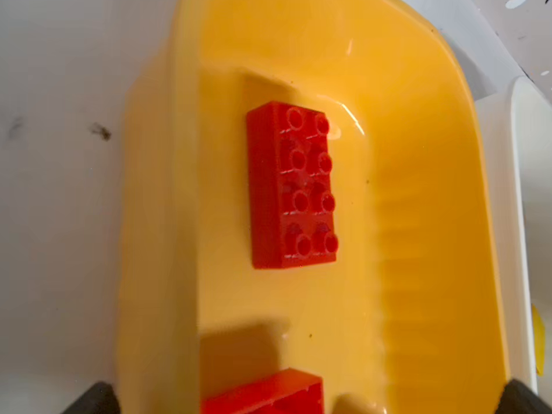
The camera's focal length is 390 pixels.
Measured in 3D, the distance from pixel <264, 138> to pixel <318, 32> is 5 cm.
Pixel <211, 161> lies at roughly 16 cm from the camera.
From the lens, pixel <318, 32> is about 16 cm away.
Pixel <240, 222> lies at roughly 17 cm from the camera.
Of pixel <264, 138> and pixel <32, 188>, the more distant from the viewpoint is pixel <264, 138>.
The range from the camera to pixel <243, 245> is 17 cm.
The estimated depth of pixel <266, 113> from the camera is 16 cm.
